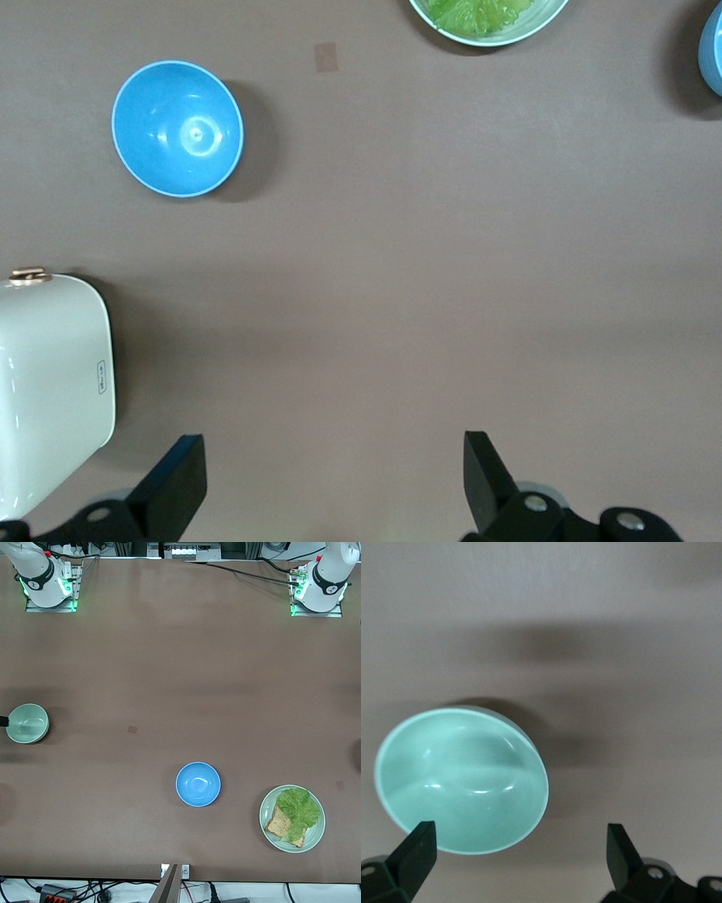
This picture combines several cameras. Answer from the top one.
Along the gripper's pointing direction, how far is the fingertip plane from the white toaster located at (x=45, y=383)? A rough figure will do.
26 centimeters.
How far left/right must the TCP travel to sit in line with the white toaster located at (x=45, y=383)? A rough figure will do.
Left: 31 centimeters.
